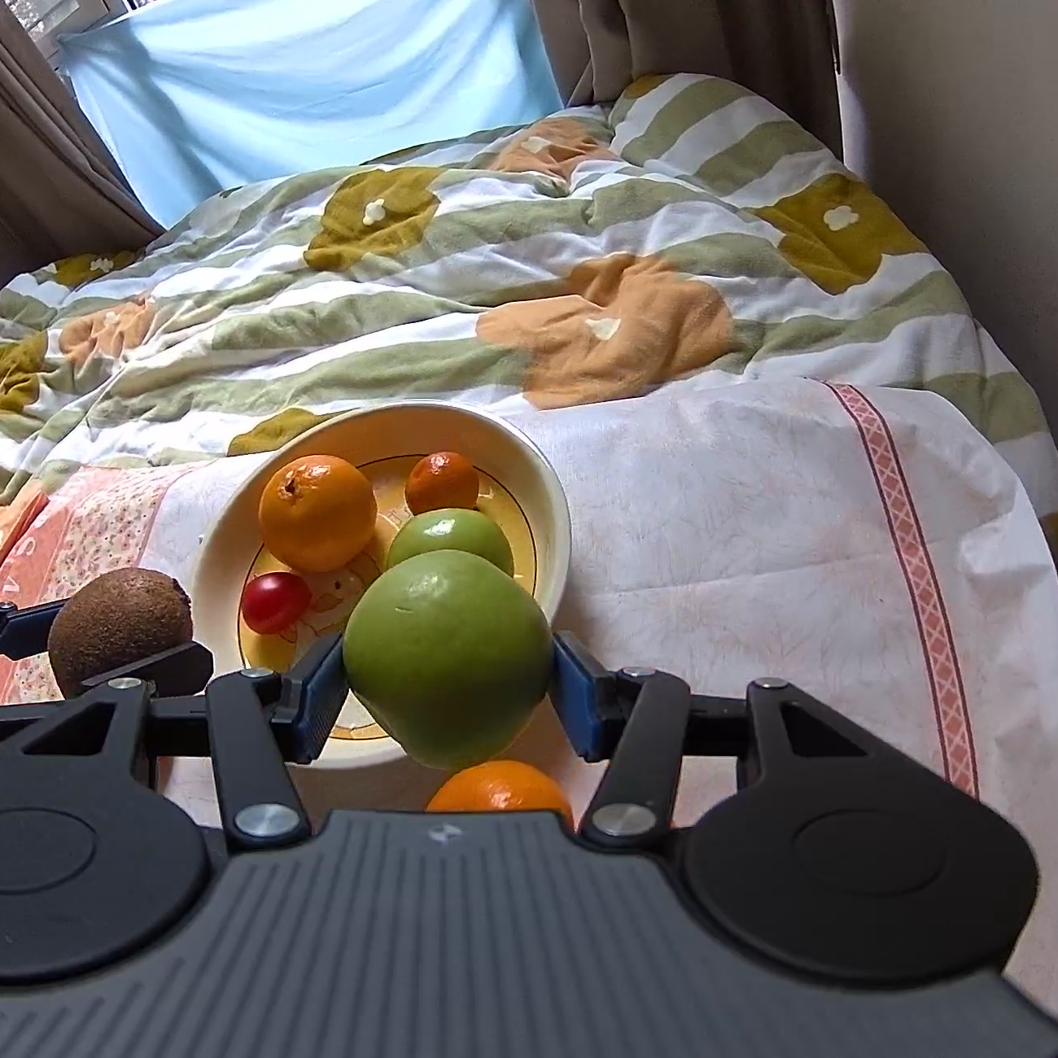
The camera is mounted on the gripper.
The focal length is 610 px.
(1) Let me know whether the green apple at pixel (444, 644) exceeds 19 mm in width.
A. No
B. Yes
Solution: B. Yes
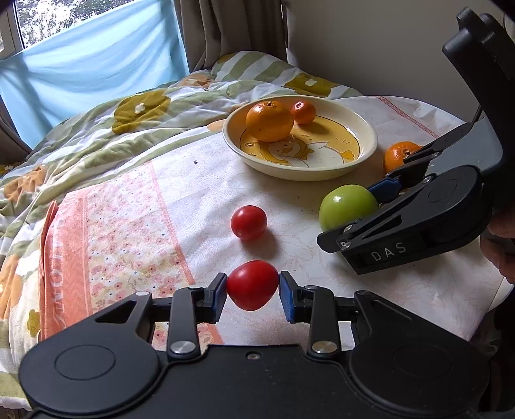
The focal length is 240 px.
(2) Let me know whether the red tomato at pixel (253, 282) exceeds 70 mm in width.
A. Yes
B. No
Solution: B. No
